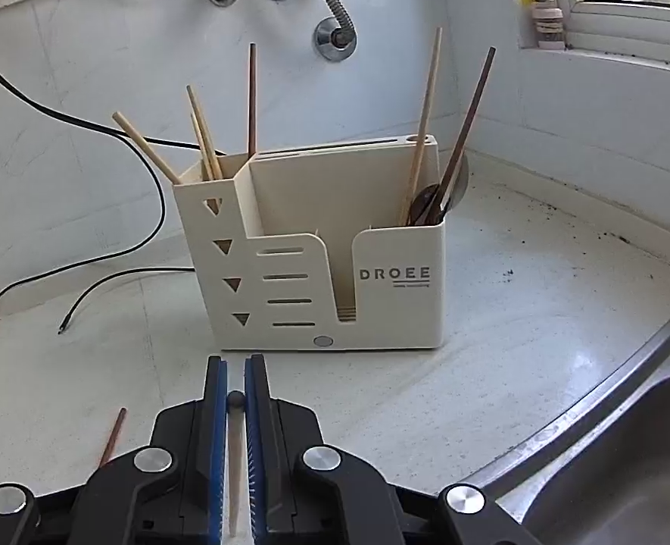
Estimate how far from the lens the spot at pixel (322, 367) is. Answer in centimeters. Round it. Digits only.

40

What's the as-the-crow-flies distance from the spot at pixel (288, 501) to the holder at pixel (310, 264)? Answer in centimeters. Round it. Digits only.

30

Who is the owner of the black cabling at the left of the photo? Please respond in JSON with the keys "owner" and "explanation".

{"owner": null, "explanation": "The photo does not show who owns the black cabling, so this cannot be determined."}

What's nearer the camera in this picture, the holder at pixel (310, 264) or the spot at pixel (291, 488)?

spot at pixel (291, 488)

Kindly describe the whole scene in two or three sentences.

A cream utensil holder marked "DROEE" stands on a pale counter, with light and dark sticks and what appear to be spoons placed in it. In the foreground, a black gripper with blue inner pads has a slender stick between its jaws. Part of a metal sink is visible at the lower right, and pale walls rise behind the counter.

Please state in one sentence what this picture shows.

The picture shows a robotic gripper in front of a cream-coloured utensil holder containing several slender sticks, on a pale countertop.

